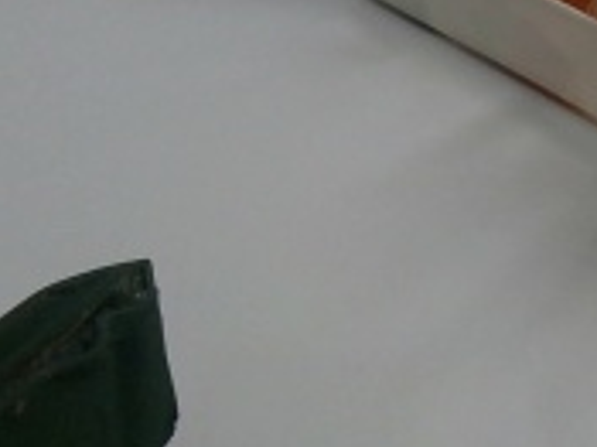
distance camera to the cream bin located at [578, 32]: 346 mm.
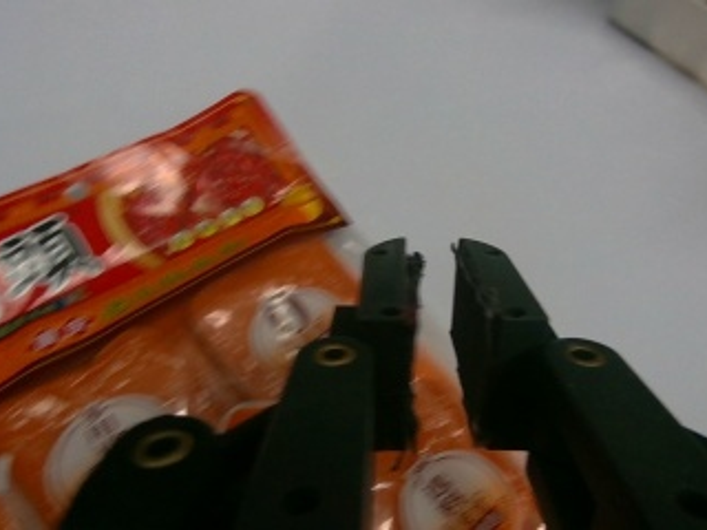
distance camera to pixel [259, 394]: 163 mm.
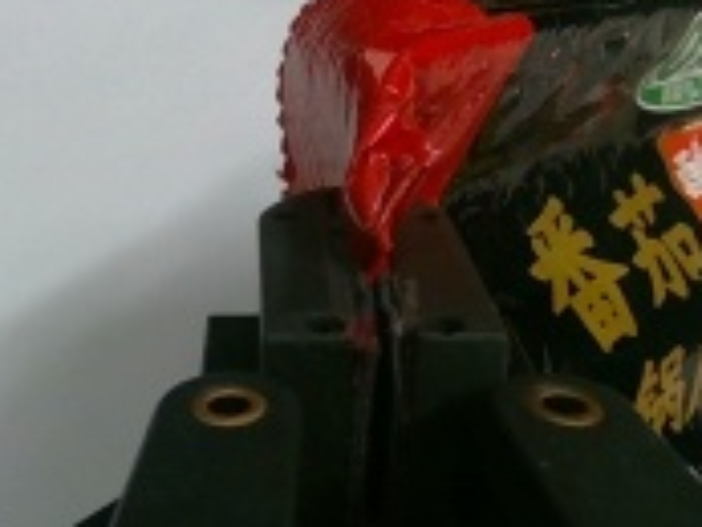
distance camera to pixel [590, 224]: 147 mm.
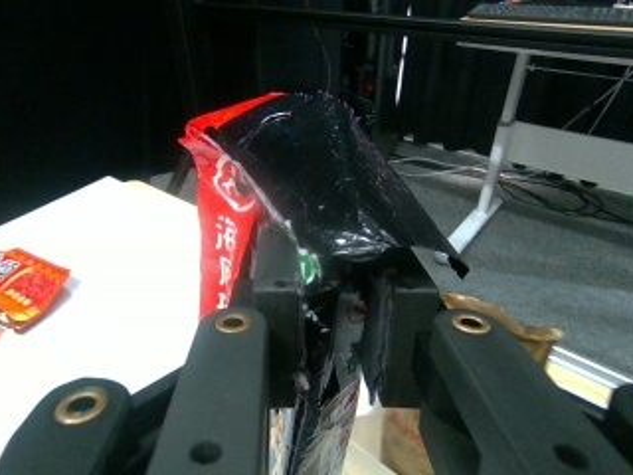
distance camera to the packet located at [311, 198]: 93 mm.
